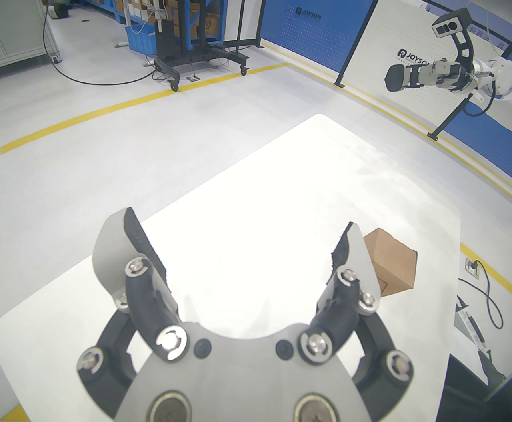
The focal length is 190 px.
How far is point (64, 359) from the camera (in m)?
0.216
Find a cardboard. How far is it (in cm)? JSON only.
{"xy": [393, 259], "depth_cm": 31.6}
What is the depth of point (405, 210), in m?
0.520
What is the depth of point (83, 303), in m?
0.256
